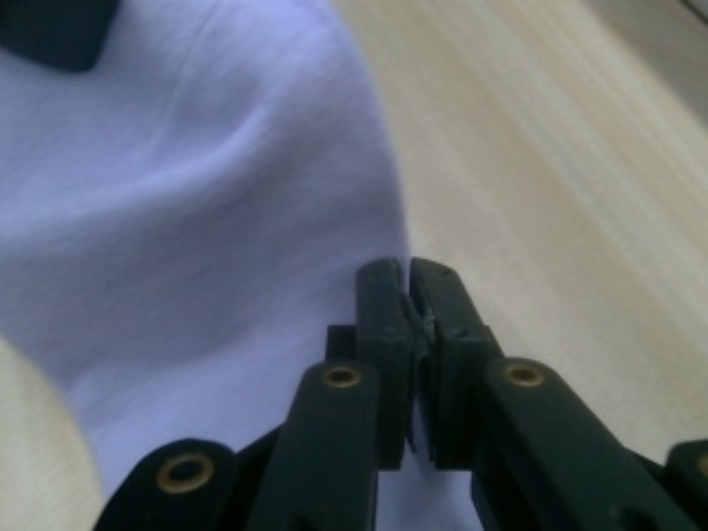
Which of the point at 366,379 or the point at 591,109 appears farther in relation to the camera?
the point at 591,109

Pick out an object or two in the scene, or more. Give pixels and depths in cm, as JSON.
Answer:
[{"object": "white sock", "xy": [167, 209], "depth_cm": 11.3}, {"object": "light wooden table", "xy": [596, 189], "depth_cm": 13.7}]

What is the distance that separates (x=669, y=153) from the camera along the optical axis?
141 mm

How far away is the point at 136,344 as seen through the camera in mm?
102

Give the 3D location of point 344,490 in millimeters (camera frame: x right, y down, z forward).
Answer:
(-1, 23, 48)

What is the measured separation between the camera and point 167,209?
113 millimetres

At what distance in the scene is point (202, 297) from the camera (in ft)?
0.349

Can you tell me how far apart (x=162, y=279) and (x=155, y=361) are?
0.061ft

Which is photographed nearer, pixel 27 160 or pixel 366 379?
pixel 366 379

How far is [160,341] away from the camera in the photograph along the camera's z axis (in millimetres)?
102

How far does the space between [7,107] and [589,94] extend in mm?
174

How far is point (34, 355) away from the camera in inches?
4.02

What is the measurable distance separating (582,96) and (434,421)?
12.4cm

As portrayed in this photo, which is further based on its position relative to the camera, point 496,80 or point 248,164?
point 496,80

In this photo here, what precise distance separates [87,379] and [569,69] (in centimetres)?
16.2

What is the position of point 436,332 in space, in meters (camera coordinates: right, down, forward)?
(0.013, 0.010, 0.074)

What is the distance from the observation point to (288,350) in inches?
3.95

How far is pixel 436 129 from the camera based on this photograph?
0.145m
